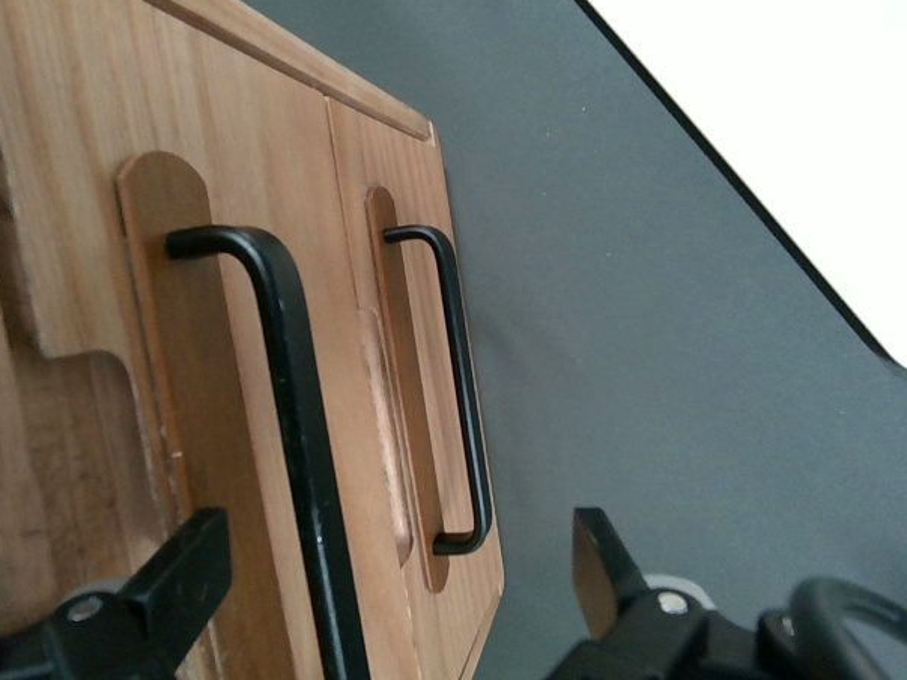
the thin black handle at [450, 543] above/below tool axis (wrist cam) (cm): down 8.1
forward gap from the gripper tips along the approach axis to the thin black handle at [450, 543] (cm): 13.6
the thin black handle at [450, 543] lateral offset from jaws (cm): right 1.8
